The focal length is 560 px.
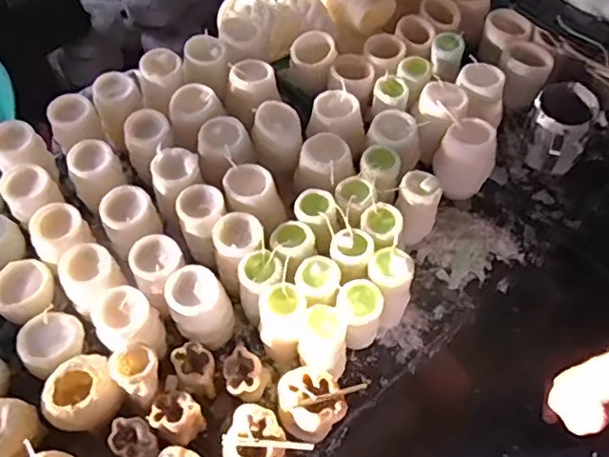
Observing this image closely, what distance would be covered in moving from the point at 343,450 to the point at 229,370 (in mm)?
721

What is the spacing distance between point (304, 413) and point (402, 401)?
30.21 inches

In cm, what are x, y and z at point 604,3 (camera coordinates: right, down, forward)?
(46.7, -35.0, 87.3)

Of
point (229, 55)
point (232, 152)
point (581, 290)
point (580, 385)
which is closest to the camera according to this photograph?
point (580, 385)

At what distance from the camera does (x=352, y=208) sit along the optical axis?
0.691 m

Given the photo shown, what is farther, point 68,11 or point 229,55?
point 68,11

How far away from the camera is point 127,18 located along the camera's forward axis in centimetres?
187.0

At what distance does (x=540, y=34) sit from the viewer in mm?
870

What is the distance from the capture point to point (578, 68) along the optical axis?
85.3 centimetres

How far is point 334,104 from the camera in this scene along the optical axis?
780 millimetres

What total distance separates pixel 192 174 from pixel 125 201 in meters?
0.089

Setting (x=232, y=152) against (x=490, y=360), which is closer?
(x=232, y=152)

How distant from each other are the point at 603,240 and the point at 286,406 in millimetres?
908

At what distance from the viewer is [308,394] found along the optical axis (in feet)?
1.910

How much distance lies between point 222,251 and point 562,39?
61.9 centimetres

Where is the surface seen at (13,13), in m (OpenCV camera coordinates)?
(-0.799, -0.590, 1.544)

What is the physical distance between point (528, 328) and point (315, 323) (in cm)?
101.6

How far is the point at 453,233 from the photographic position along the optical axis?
766 mm

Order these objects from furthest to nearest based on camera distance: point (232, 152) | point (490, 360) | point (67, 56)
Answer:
point (67, 56) > point (490, 360) > point (232, 152)

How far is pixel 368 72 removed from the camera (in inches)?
32.94

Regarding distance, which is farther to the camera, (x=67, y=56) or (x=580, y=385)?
(x=67, y=56)

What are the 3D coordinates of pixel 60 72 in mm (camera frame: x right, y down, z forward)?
(-763, -487, 1756)

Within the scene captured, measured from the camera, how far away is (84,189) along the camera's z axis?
712 millimetres
